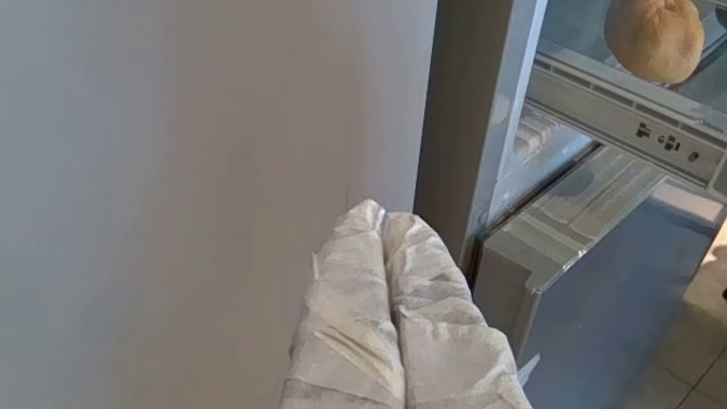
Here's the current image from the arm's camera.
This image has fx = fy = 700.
Find the depth of the potato near (654, 33).
A: 380 millimeters
B: 249 millimeters
C: 578 millimeters
Answer: C: 578 millimeters
Camera distance of pixel (588, 265)?
A: 110 millimeters
B: 192 millimeters
C: 337 millimeters
D: 589 millimeters
Answer: D: 589 millimeters
delta depth pixel (447, 220) vs pixel (115, 142)?
A: 544 millimeters
B: 264 millimeters
Answer: B: 264 millimeters
